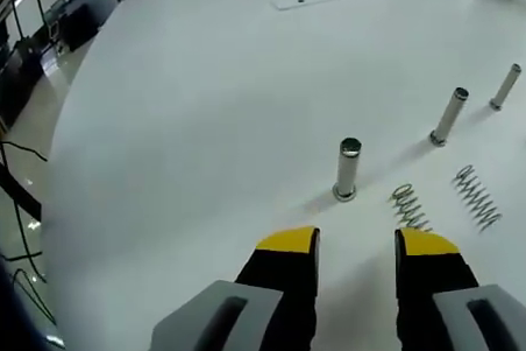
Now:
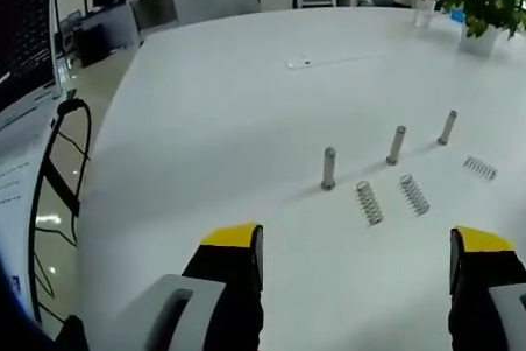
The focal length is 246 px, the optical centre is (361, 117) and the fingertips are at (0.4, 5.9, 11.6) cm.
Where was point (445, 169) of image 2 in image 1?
[506, 148]
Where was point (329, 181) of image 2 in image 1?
[348, 187]
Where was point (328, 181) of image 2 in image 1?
[347, 187]
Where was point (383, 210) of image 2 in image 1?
[433, 225]
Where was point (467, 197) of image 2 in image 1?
out of view
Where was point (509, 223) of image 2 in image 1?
out of view
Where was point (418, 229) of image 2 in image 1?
[488, 250]
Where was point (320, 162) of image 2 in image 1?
[335, 159]
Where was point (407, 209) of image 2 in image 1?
[469, 220]
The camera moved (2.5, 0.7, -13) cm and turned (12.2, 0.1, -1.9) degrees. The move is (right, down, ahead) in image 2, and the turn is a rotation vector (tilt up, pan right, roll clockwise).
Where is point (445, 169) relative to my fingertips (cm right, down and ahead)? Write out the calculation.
Same point in image 1: (506, 148)
Lens distortion: too large to triangulate
Depth ≈ 33.4 cm
Right of the camera ≈ 12.0 cm
Down from the camera ≈ 7.5 cm
From the fingertips = (right, down, depth) − fingertips = (12.0, 7.5, 33.4) − (0.4, 5.9, 11.6) = (11.6, 1.6, 21.8) cm
Between the fingers? no
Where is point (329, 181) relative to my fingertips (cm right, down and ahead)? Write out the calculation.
Same point in image 1: (348, 187)
Lens distortion: small
Corrected for the turn = (348, 187) rotated by (-12.2, -0.1, 1.9) degrees = (343, 248)
Shift in y = 248 − 181 = 67 px
Pixels from centre = 248 − 117 = 131 px
Depth = (focal length × move down − pixels from centre × move ahead) / shift = (246 × 0.7 − 131 × (-13)) / 67 = (172.2 − (-1703)) / 67 = 1875.2 / 67 = 28.0 cm
Right of the camera ≈ -3.7 cm
Down from the camera ≈ 7.5 cm
From the fingertips = (right, down, depth) − fingertips = (-3.7, 7.5, 28.0) − (0.4, 5.9, 11.6) = (-4.1, 1.6, 16.4) cm
Between the fingers? no
